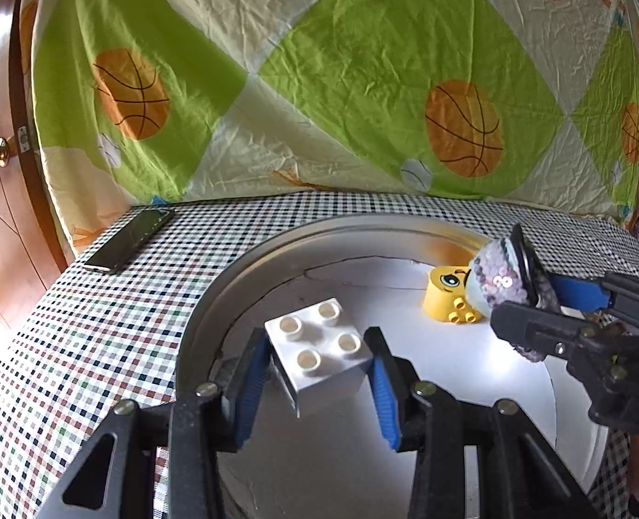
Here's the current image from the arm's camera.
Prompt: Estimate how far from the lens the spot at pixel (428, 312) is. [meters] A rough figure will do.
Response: about 0.23 meters

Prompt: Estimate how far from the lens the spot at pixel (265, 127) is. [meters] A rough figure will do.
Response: about 0.38 meters

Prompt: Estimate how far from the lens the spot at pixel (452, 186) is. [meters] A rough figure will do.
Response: about 0.44 meters

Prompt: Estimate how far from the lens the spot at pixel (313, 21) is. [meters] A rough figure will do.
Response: about 0.27 meters

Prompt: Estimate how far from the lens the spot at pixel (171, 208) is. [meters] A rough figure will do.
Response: about 0.43 meters

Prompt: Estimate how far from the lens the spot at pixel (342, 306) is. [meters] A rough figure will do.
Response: about 0.24 meters

